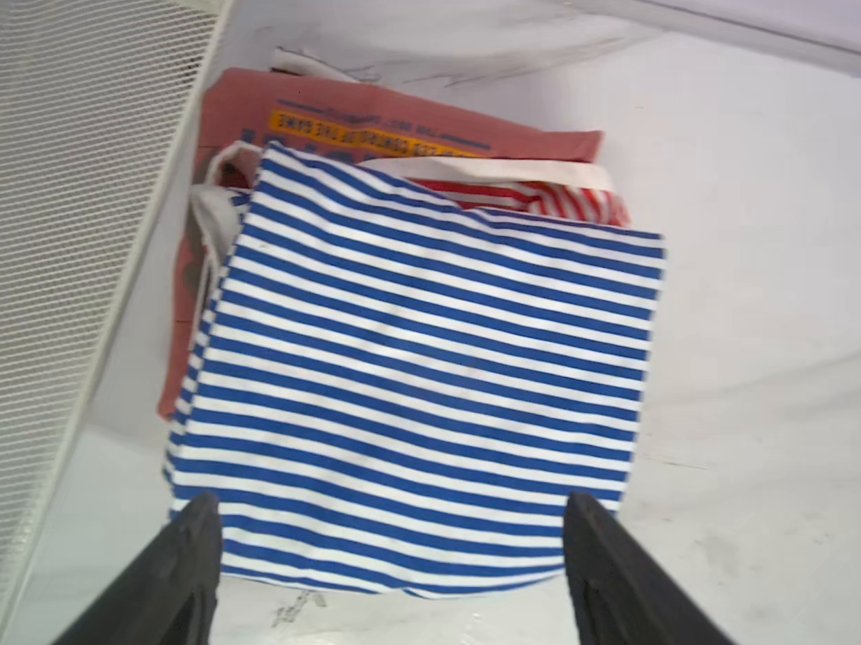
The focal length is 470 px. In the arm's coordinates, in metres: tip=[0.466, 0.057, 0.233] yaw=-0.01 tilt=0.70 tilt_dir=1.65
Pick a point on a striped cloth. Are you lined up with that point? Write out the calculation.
Striped cloth: pixel (415, 382)
Where the gripper would land if lowered vertically: (413, 441)
Gap right in the picture ≈ 0.001 m
Gap up in the picture ≈ 0.025 m
Picture right, in the arm's axes = (cos(yaw), sin(yaw)) = (cos(-0.01), sin(-0.01)) = (1.000, -0.010)
Picture up, in the arm's axes = (-sin(yaw), cos(yaw)) = (0.010, 1.000)
Move = gap right * picture right + gap up * picture up = 0.001 * (1.000, -0.010) + 0.025 * (0.010, 1.000) = (0.001, 0.025) m
Goal = tip + move = (0.466, 0.057) + (0.001, 0.025) = (0.467, 0.082) m
Distance to move = sqrt(0.001^2 + 0.025^2) = 0.025 m
Lined up (within 0.02 m)? 0.025 >= 0.02, so no
